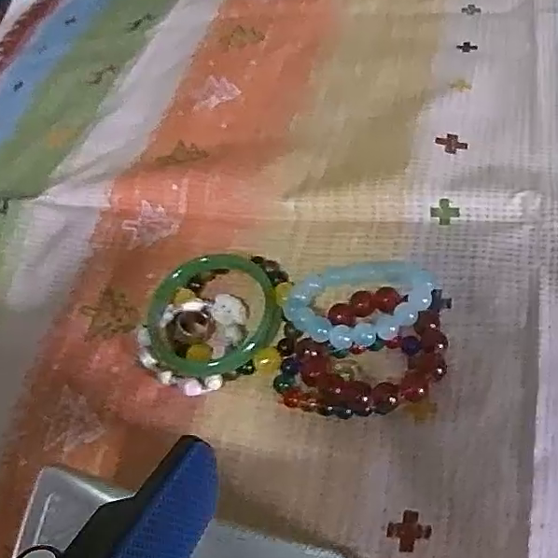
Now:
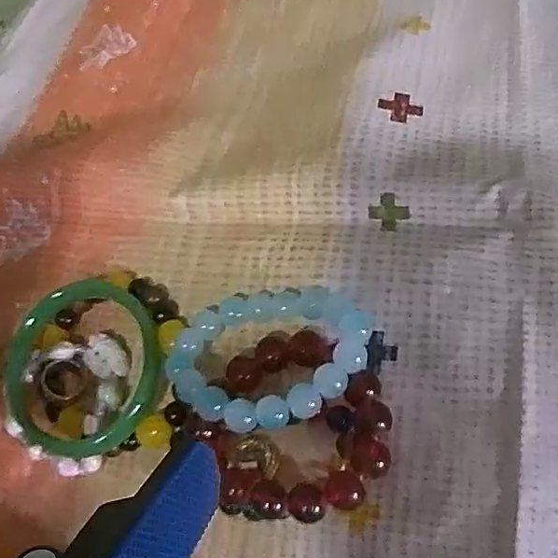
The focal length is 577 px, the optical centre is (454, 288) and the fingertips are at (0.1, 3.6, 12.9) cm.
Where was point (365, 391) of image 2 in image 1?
[429, 324]
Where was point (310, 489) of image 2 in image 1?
[389, 385]
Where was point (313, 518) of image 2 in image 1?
[388, 410]
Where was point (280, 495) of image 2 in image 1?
[367, 391]
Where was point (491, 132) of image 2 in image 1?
[517, 160]
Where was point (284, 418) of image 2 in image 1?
[372, 338]
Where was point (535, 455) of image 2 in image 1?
[548, 367]
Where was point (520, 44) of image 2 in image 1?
[538, 99]
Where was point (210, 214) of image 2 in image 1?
[313, 214]
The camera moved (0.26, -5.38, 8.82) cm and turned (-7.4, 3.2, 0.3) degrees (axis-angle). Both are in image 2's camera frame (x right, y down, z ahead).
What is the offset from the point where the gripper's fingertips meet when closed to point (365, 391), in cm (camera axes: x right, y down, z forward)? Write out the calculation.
Same point in image 1: (429, 324)
Lens distortion: small
Without the rotation = (429, 324) rotated by (7.4, -3.2, -0.3) degrees = (397, 250)
Parallax in y = 250 - 391 = -141 px
Pixels from centre = 250 - 288 = -38 px
Depth = (focal length * move down - pixels from centre * move ahead) / parallax = (577 * (-5.38) - (-38) * 8.82) / (-141) = (-3104.26 - (-335.16)) / (-141) = -2769.1 / (-141) = 19.6 cm
Right of the camera = (x - centre x) * depth / focal length = (365 - 454) * 19.6 / 577 = -3.0 cm
Down from the camera = (y - centre y) * depth / focal length = (391 - 288) * 19.6 / 577 = 3.5 cm
From the fingertips = (right, down, depth) - fingertips = (-3.0, 3.5, 19.6) - (0.1, 3.6, 12.9) = (-3.1, -0.1, 6.7) cm
If I closed now, would that point be between the fingertips? no
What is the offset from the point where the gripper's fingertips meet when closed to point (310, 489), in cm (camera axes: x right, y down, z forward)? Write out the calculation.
Same point in image 1: (389, 385)
Lens distortion: significant, but it mostly cancels in the depth
Without the rotation = (389, 385) rotated by (7.4, -3.2, -0.3) degrees = (357, 310)
Parallax in y = 310 - 489 = -179 px
Pixels from centre = 310 - 288 = 22 px
Depth = (focal length * move down - pixels from centre * move ahead) / parallax = (577 * (-5.38) - 22 * 8.82) / (-179) = (-3104.26 - 194.04) / (-179) = -3298.3 / (-179) = 18.4 cm
Right of the camera ~ -4.9 cm
Down from the camera ~ 6.9 cm
From the fingertips = (right, down, depth) - fingertips = (-4.9, 6.9, 18.4) - (0.1, 3.6, 12.9) = (-5.0, 3.3, 5.5) cm
If I closed now, would that point be between the fingertips? no
